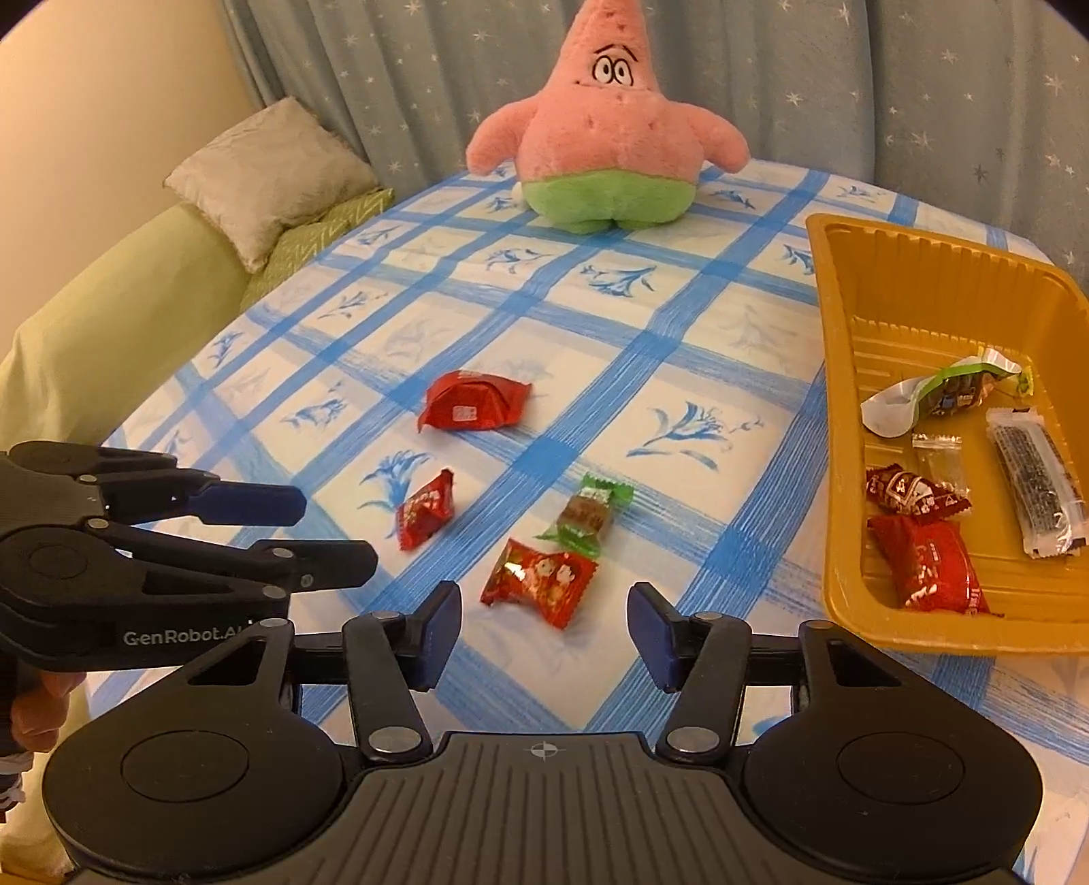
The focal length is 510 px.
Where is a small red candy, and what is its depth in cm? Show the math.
Position in the image: (426, 511)
Endpoints: (413, 494), (441, 528)
Span in pixels = √((441 - 413)² + (528 - 494)²) = 44 px
Actual span ≈ 2.2 cm
Depth = focal length · actual span / span in pixels = 510 · 2.2 / 44 = 25.5 cm
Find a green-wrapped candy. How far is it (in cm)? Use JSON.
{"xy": [587, 517], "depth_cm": 22.6}
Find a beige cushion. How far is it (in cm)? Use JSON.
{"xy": [271, 170], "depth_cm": 96.2}
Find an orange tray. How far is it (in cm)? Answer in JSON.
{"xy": [840, 423], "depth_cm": 16.5}
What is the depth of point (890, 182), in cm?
48.6
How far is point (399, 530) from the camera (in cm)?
25.5
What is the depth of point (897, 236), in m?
0.239
